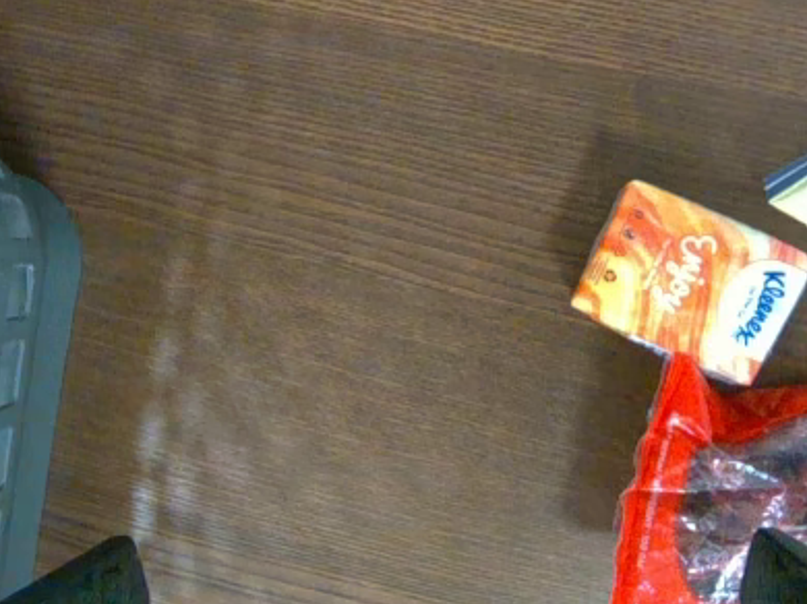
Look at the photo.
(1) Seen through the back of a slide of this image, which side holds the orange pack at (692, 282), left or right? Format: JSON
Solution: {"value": "left"}
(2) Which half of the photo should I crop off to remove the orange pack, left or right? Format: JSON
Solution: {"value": "right"}
